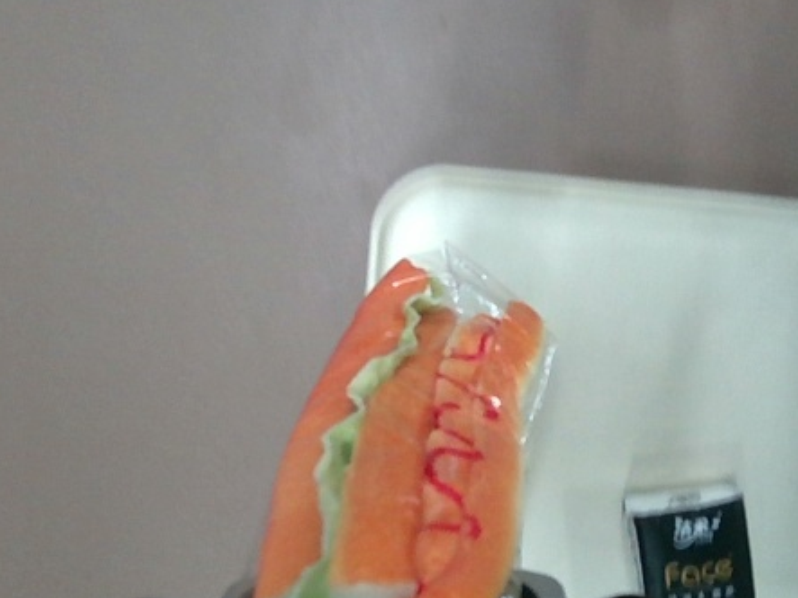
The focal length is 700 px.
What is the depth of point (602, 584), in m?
0.351
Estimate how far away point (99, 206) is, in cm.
33.0
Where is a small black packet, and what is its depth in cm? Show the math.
Position in the image: (692, 562)
Edges: (639, 572), (750, 556)
Apparent span = √((750 − 639)² + (572 − 556)²) = 112 px
Actual span ≈ 5.2 cm
Depth = focal length × actual span ÷ apparent span = 700 × 5.2 ÷ 112 = 32.5 cm
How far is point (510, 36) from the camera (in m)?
0.319
